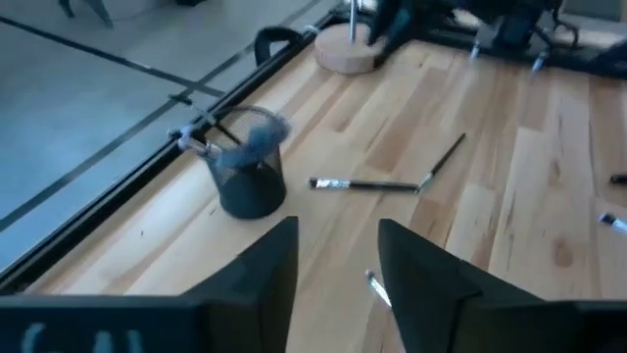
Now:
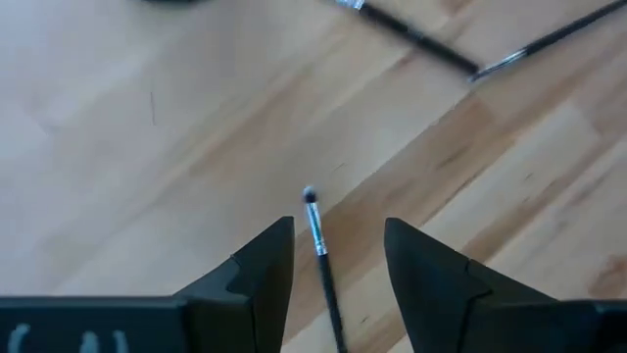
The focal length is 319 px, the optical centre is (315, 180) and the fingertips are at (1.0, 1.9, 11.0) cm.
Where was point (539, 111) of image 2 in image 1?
[458, 192]
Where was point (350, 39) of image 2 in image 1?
[351, 199]
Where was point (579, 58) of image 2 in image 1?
[458, 165]
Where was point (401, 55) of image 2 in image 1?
[378, 196]
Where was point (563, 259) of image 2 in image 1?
[527, 253]
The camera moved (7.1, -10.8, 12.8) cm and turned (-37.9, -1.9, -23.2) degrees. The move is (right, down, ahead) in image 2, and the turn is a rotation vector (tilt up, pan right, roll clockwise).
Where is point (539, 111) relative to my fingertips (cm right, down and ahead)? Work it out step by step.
Match in image 1: (458, 192)
Lens distortion: small
With the camera's turn undone = (458, 192) rotated by (37.9, 1.9, 23.2) degrees = (522, 33)
Shift in y = 33 - 111 = -78 px
Pixels from centre = 33 - 180 = -147 px
Depth = (focal length * move down - pixels from centre * move ahead) / shift = (319 * (-10.8) - (-147) * 12.8) / (-78) = (-3445.2 - (-1881.6)) / (-78) = -1563.6 / (-78) = 20.0 cm
Right of the camera: about 14.2 cm
Down from the camera: about -4.4 cm
From the fingertips = (right, down, depth) - fingertips = (14.2, -4.4, 20.0) - (1.0, 1.9, 11.0) = (13.2, -6.3, 9.0) cm
If I closed now, would that point be between the fingertips? no
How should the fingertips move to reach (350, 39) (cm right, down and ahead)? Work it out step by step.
Match in image 1: (351, 199)
Lens distortion: small
With the camera's turn undone = (351, 199) rotated by (37.9, 1.9, 23.2) degrees = (406, -12)
Shift in x = 406 - 350 = 56 px
Pixels from centre = 406 - 315 = 91 px
Depth = (focal length * move right - pixels from centre * move ahead) / shift = (319 * 7.1 - 91 * 12.8) / 56 = (2264.9 - 1164.8) / 56 = 1100.1 / 56 = 19.6 cm
Right of the camera = (x - centre x) * depth / focal length = (350 - 315) * 19.6 / 319 = 2.2 cm
Down from the camera = (y - centre y) * depth / focal length = (39 - 180) * 19.6 / 319 = -8.7 cm
From the fingertips = (right, down, depth) - fingertips = (2.2, -8.7, 19.6) - (1.0, 1.9, 11.0) = (1.2, -10.6, 8.6) cm
If I closed now, would that point be between the fingertips? no
